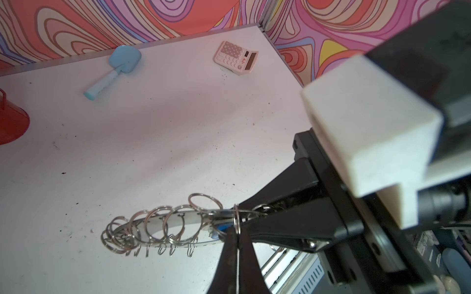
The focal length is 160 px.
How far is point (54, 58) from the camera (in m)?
0.46
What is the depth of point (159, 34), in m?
0.57
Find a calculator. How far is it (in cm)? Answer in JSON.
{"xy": [234, 57], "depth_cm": 62.1}
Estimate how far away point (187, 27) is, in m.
0.61
